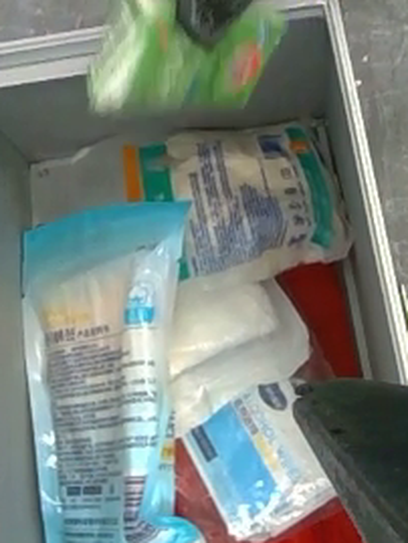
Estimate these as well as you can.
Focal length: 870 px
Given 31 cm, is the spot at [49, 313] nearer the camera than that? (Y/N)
N.

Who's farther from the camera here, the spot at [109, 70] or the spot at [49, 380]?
the spot at [49, 380]

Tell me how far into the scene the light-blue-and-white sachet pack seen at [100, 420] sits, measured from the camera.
The camera is 36.4 cm from the light-blue-and-white sachet pack seen at [100, 420].

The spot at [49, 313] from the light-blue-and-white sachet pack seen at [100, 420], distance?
Close to 5.2 cm.

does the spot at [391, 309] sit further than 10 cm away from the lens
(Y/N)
Y.

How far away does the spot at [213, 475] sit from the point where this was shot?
Its depth is about 37.3 cm.

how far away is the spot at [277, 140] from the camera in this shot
Approximately 40.4 cm.

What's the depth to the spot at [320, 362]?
Somewhere near 37.9 cm.

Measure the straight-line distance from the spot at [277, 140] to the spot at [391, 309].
Estimated: 13.9 cm.

